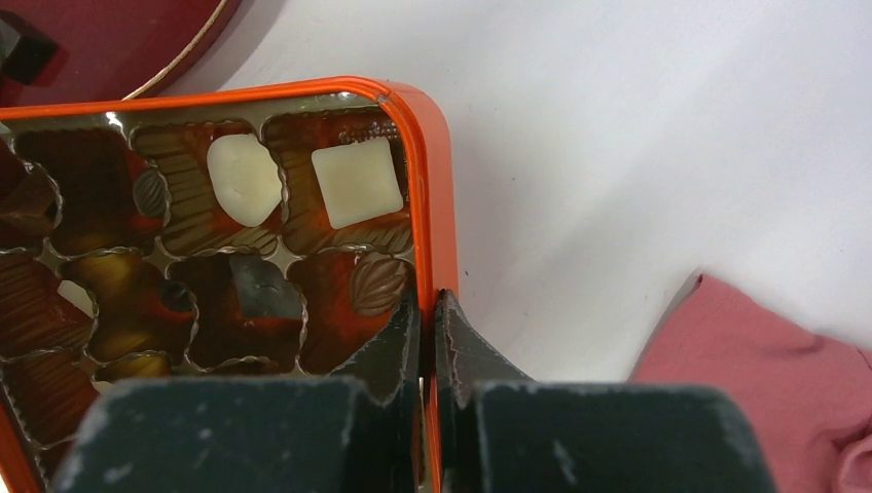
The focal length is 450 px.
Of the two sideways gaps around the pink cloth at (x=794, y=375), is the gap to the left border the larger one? Yes.
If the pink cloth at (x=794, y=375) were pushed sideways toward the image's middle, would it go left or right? Left.
